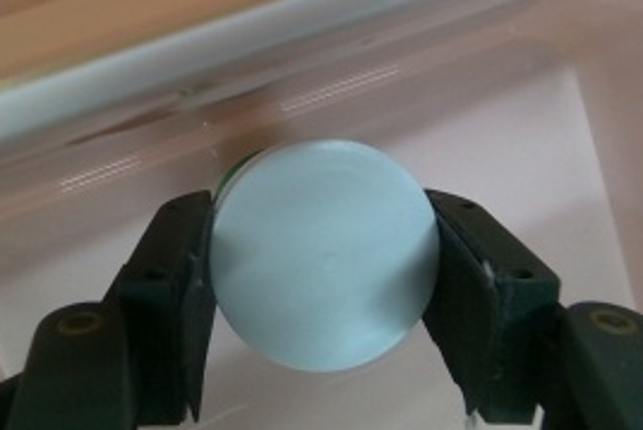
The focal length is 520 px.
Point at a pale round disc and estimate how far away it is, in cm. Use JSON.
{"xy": [322, 255], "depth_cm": 8.9}
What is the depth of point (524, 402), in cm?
7.6
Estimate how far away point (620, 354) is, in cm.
6.1
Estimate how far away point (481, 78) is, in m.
0.167
